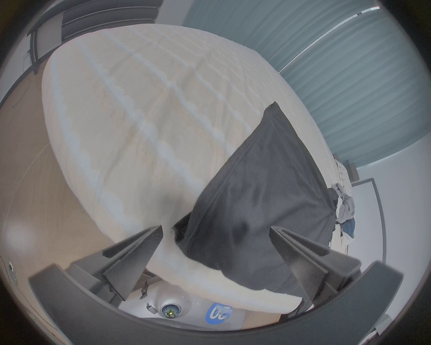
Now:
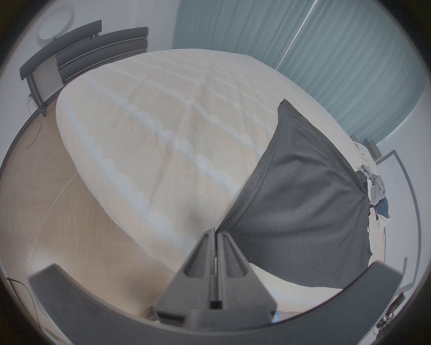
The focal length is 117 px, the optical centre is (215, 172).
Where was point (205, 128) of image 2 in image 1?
[178, 114]
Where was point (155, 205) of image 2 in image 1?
[108, 185]
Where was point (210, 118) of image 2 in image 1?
[187, 104]
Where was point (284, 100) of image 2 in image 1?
[275, 103]
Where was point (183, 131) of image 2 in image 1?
[153, 113]
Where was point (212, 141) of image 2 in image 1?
[181, 129]
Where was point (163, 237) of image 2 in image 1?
[113, 218]
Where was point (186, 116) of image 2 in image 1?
[162, 97]
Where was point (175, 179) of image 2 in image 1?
[132, 162]
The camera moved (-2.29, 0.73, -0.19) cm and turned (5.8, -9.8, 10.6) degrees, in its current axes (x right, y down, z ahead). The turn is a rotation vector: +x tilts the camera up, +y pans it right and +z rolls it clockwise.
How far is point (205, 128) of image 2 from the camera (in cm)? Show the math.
Match in image 1: (178, 114)
Lens distortion: too large to triangulate
Estimated depth ~ 15.7 cm
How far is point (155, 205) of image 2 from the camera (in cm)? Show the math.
Match in image 1: (108, 185)
Lens distortion: too large to triangulate
Estimated depth ~ 9.9 cm
